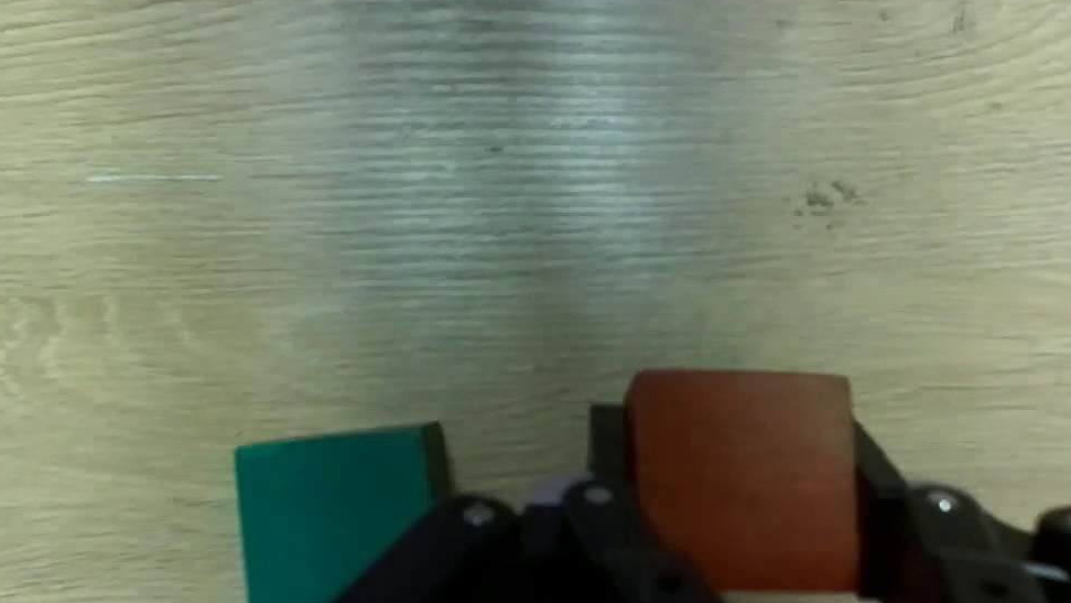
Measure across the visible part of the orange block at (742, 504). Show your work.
True size ~ 4.1 cm
Endpoints: (742, 372), (742, 589)
Apparent size = 589 - 372 = 217 px
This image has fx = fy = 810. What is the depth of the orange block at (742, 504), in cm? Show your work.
Distance from the camera = focal length * true size / apparent size = 810 * 4.1 / 217 = 15.3 cm
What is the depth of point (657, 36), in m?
0.281
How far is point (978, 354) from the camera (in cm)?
28.3
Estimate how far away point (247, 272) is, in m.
0.274
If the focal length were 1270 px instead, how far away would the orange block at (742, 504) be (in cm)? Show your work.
Distance from the camera = focal length * true size / apparent size = 1270 * 4.1 / 217 = 24.0 cm
